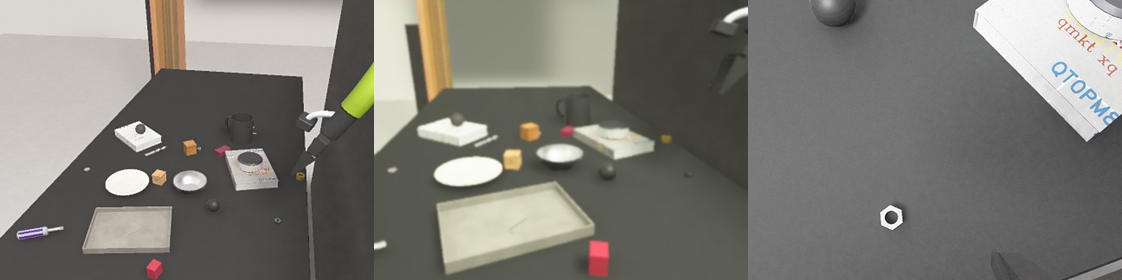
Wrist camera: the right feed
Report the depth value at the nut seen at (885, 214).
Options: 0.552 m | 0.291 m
0.291 m
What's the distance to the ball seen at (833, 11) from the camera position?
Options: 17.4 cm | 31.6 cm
31.6 cm
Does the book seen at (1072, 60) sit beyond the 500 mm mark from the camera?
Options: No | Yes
No
